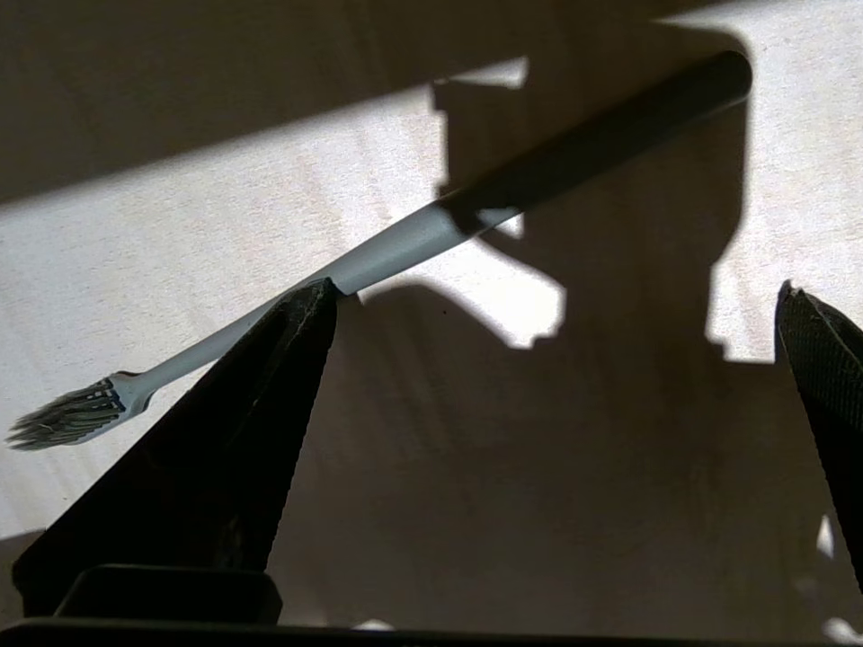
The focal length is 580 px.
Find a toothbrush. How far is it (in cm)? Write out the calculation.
Location: (397, 248)
Opposite edges: (14, 448), (750, 65)
Size in pixels = sqrt((750 - 14)^2 + (448 - 65)^2) = 830 px
True size ≈ 19.9 cm
Distance from the camera = focal length * true size / size in pixels = 580 * 19.9 / 830 = 13.9 cm
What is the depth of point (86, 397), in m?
0.144
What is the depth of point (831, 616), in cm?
14.4
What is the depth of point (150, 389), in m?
0.142
